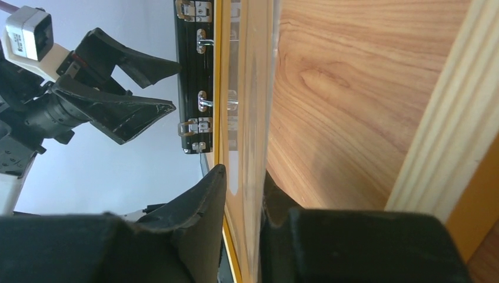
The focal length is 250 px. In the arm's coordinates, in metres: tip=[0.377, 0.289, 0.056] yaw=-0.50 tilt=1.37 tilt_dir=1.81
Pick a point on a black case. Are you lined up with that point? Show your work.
Black case: pixel (193, 26)
Going straight down, the gripper lands at: (301, 166)
Offset right in the picture: about -0.257 m
Offset up in the picture: about 0.177 m
Picture right, in the arm's axes = (cos(yaw), sin(yaw)) = (cos(-0.50), sin(-0.50)) = (0.878, -0.479)
Picture up, in the arm's axes = (-sin(yaw), cos(yaw)) = (0.479, 0.878)
Move = offset right * picture right + offset up * picture up = -0.257 * (0.878, -0.479) + 0.177 * (0.479, 0.878) = (-0.141, 0.279) m
Target = tip + move = (0.377, 0.289) + (-0.141, 0.279) = (0.236, 0.568) m
Distance to move = sqrt((-0.141)^2 + 0.279^2) = 0.313 m
Lined up (within 0.02 m)? 0.313 >= 0.02, so no
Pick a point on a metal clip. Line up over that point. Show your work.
Metal clip: pixel (198, 11)
Going straight down, the gripper lands at: (301, 166)
Offset right in the picture: about -0.248 m
Offset up in the picture: about 0.196 m
Picture right, in the arm's axes = (cos(yaw), sin(yaw)) = (cos(-0.50), sin(-0.50)) = (0.878, -0.479)
Picture up, in the arm's axes = (-sin(yaw), cos(yaw)) = (0.479, 0.878)
Move = offset right * picture right + offset up * picture up = -0.248 * (0.878, -0.479) + 0.196 * (0.479, 0.878) = (-0.124, 0.291) m
Target = tip + move = (0.377, 0.289) + (-0.124, 0.291) = (0.253, 0.580) m
Distance to move = sqrt((-0.124)^2 + 0.291^2) = 0.316 m
Lined up already (within 0.02 m)? 0.316 >= 0.02, so no
